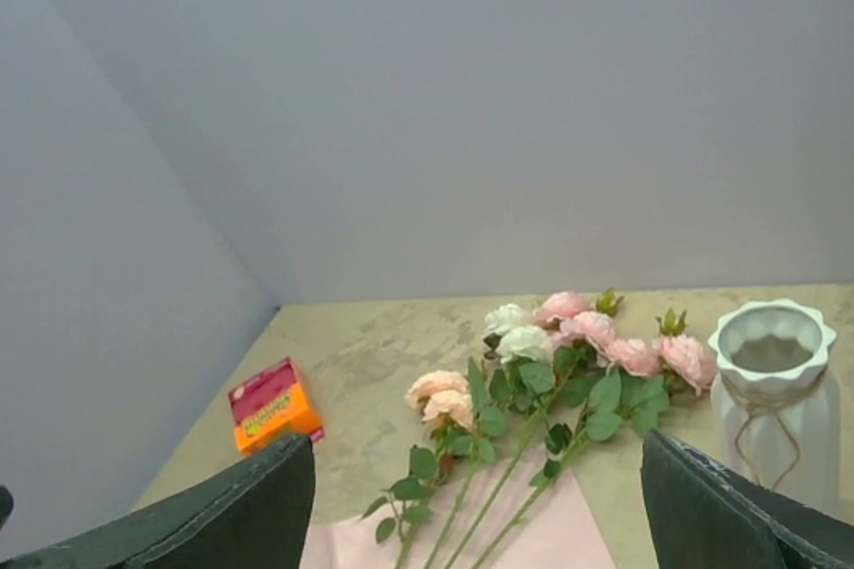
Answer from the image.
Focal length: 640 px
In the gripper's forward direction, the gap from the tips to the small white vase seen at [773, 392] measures 0.150 m.
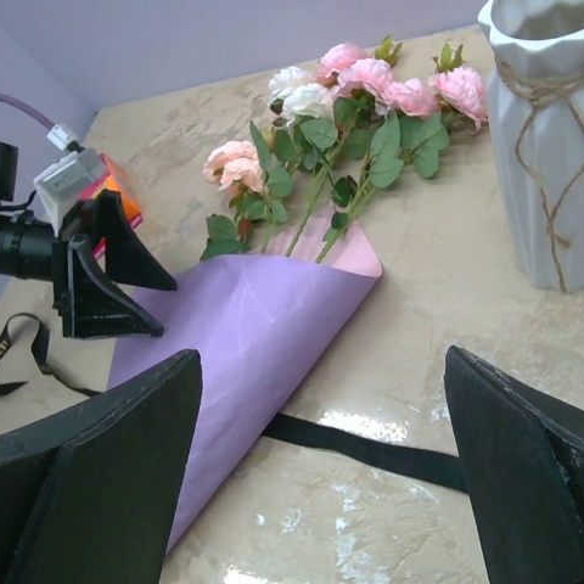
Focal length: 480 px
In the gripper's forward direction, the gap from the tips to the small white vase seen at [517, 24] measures 0.190 m.
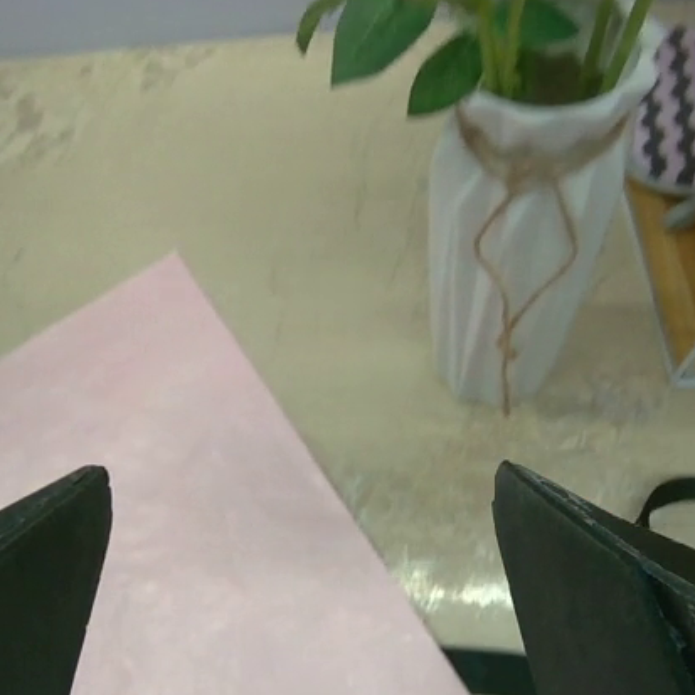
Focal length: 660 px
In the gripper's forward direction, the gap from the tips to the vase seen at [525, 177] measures 0.133 m.
